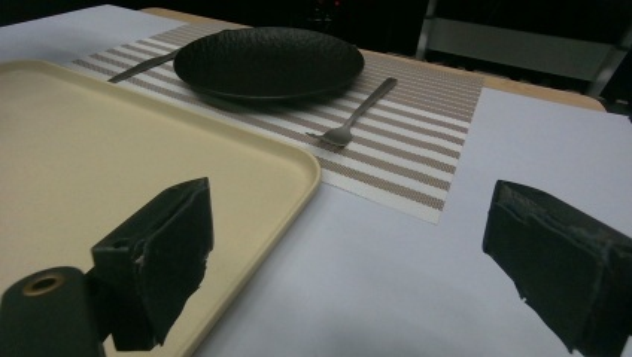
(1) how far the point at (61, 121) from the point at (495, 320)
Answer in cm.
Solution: 35.7
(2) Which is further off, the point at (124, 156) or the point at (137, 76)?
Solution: point at (137, 76)
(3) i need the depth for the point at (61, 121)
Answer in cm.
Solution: 28.2
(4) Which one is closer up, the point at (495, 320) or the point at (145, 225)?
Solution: point at (145, 225)
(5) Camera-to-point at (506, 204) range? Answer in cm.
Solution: 8.2
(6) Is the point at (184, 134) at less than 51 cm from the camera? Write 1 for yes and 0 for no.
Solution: 1
